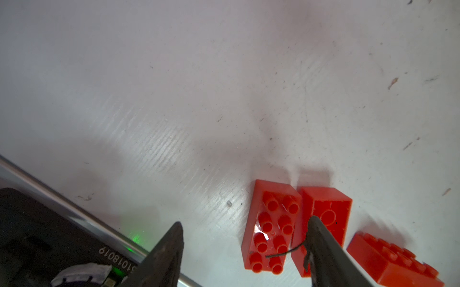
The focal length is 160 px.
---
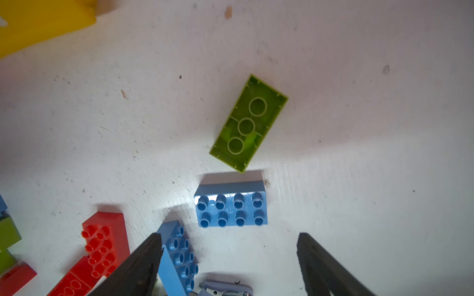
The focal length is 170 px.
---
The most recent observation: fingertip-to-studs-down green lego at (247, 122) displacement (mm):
right 16, up 46, forward 59
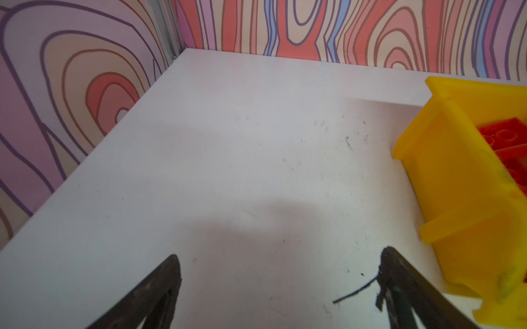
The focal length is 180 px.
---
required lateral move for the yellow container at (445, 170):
right
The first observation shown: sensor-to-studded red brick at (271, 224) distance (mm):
116
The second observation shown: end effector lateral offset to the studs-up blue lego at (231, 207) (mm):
right 4
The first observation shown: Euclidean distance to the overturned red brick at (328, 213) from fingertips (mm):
81
